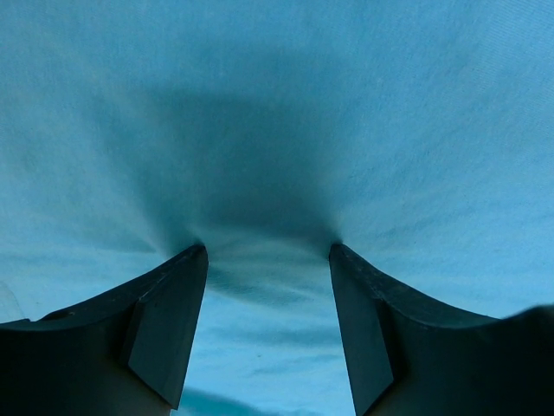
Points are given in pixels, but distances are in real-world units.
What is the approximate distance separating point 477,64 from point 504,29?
1.0cm

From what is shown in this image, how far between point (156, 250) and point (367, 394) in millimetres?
103

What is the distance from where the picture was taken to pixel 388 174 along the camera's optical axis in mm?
124

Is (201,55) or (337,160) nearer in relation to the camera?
(201,55)

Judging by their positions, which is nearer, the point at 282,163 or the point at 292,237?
the point at 282,163

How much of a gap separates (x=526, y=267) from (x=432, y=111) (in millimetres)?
99

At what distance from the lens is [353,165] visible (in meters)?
0.122

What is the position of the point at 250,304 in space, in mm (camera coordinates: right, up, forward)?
(-15, -46, 172)

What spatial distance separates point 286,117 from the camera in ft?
0.362

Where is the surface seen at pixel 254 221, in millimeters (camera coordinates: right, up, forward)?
(-10, -3, 138)

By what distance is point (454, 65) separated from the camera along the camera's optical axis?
100 millimetres

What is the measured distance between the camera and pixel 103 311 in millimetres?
76

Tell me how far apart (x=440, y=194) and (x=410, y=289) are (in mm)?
54

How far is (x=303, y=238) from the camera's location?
14.4cm

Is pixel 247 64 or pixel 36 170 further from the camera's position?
pixel 36 170

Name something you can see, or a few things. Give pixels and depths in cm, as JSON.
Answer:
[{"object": "cloth", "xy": [277, 130], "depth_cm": 11.3}]

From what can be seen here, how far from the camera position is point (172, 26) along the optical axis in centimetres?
9.4

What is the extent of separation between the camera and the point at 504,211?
0.135m
